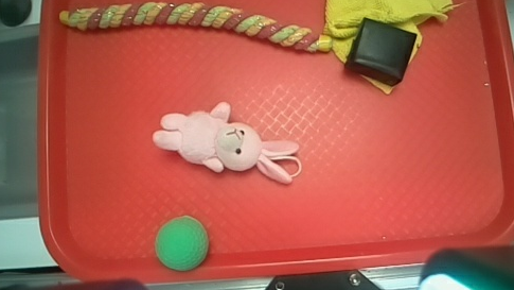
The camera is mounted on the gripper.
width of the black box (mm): 47
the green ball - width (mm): 40
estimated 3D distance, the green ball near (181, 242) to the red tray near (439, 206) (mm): 211
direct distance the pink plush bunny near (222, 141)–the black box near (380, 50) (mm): 144
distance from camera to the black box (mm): 275
